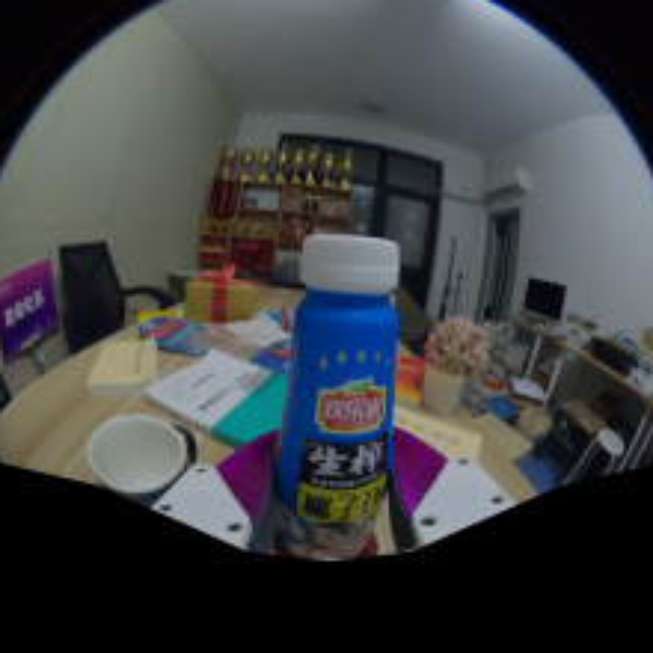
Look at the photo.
Of the two, point (509,146) and the red gift box seen at (215,295), the one nearest the camera is the red gift box seen at (215,295).
In this photo, of point (277,336) and the teal booklet seen at (247,402), the more distant one is point (277,336).
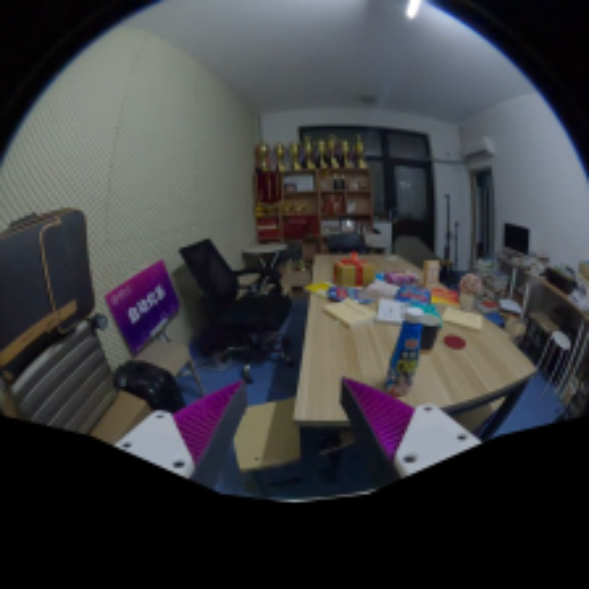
Of the two, the bottle seen at (406,351) and the clutter seen at (390,290), the one nearest the camera is the bottle.
In this photo, of the office chair seen at (232,285) and the counter seen at (474,364), the more distant one is the office chair.
